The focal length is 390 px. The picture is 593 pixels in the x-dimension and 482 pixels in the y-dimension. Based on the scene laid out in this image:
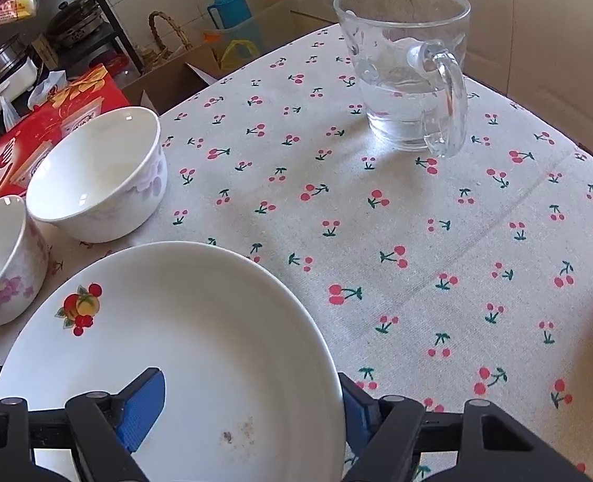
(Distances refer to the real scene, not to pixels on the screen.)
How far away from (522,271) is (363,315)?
9.5cm

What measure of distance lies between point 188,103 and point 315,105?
130mm

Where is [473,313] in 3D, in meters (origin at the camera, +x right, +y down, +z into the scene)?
(0.092, 0.035, 0.185)

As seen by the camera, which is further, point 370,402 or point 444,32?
point 444,32

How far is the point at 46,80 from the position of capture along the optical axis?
874mm

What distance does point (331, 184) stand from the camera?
0.26 metres

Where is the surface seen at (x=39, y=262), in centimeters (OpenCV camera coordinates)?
(-18.9, 1.2, 24.4)

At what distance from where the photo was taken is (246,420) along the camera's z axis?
136mm

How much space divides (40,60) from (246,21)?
800mm

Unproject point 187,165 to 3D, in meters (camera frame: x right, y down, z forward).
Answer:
(-0.085, -0.061, 0.298)

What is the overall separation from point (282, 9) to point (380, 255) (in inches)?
63.22

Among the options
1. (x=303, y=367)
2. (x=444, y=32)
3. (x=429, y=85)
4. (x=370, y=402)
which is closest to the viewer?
(x=370, y=402)

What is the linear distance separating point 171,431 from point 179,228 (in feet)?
0.49

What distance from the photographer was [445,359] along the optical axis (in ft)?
0.58

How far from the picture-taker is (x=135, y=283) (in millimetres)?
166

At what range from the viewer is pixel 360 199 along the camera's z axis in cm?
24.2

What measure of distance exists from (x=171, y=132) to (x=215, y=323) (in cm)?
23.4

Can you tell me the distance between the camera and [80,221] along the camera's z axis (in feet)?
0.71

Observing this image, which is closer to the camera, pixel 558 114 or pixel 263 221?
pixel 263 221

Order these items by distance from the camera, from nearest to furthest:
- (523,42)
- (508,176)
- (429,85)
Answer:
(429,85)
(508,176)
(523,42)

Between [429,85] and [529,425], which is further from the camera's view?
[429,85]

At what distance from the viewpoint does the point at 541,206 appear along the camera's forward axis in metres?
0.21

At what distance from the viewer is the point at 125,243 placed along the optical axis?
0.859 ft
